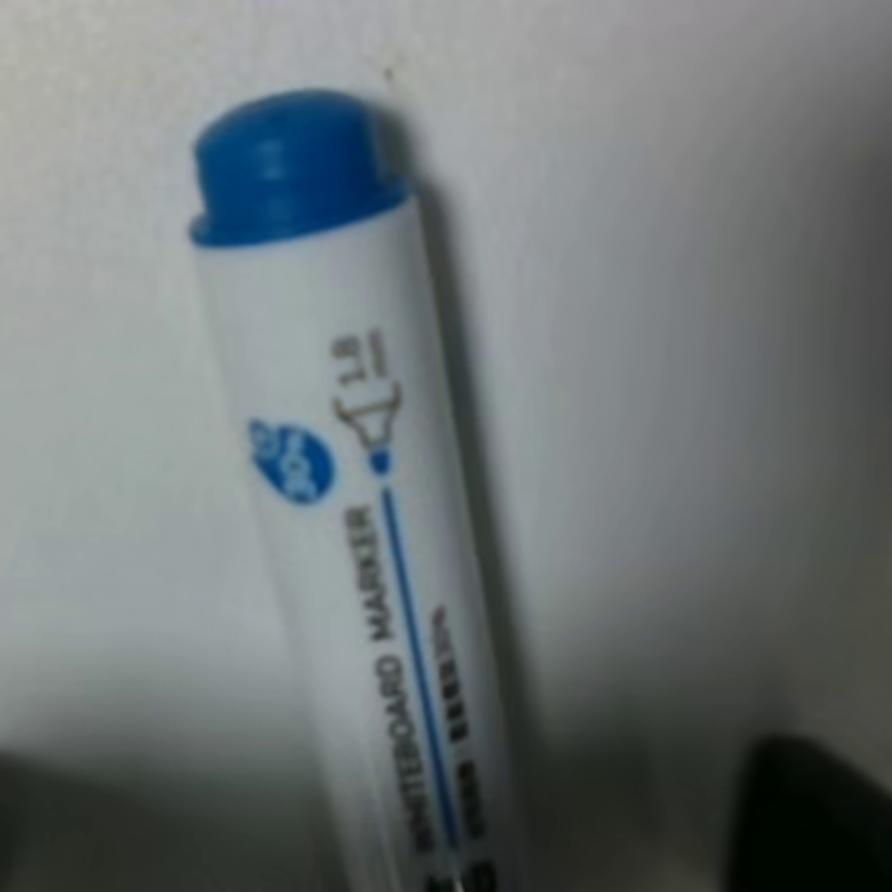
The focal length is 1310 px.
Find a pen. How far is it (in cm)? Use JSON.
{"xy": [389, 589], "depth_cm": 9.3}
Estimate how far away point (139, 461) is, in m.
0.105
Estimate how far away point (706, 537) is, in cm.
10.8
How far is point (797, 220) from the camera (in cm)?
9.8
